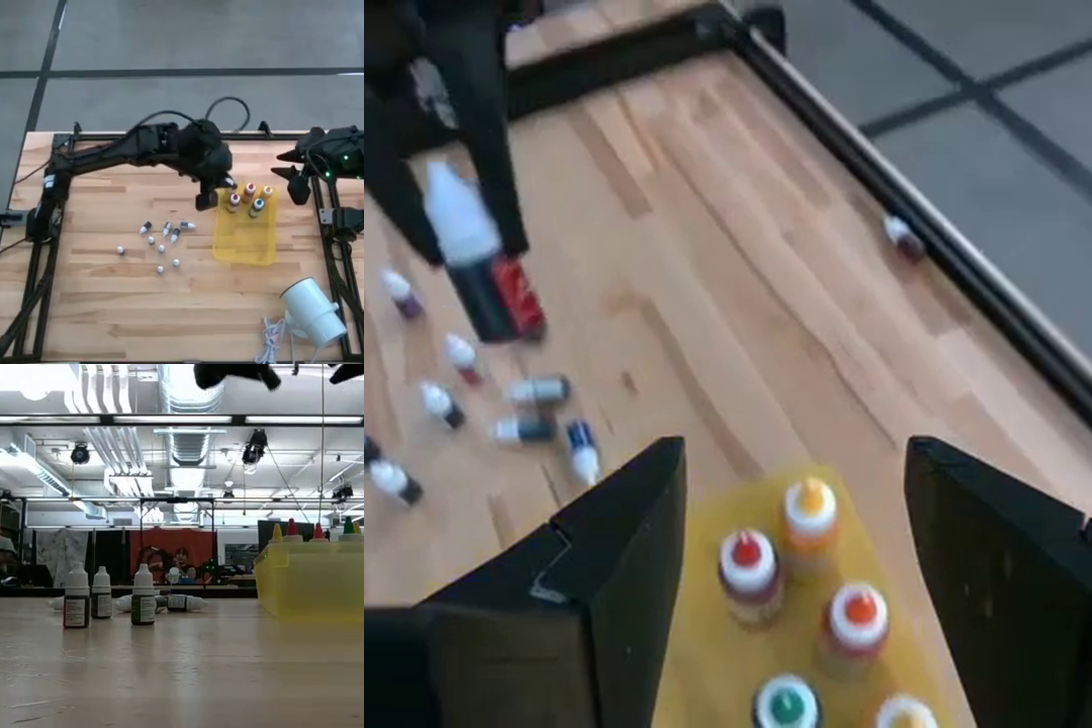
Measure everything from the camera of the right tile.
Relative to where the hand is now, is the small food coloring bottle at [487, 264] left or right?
left
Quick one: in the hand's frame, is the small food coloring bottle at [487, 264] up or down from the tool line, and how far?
up by 0.019 m
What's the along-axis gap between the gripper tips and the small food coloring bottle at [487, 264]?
approx. 0.069 m
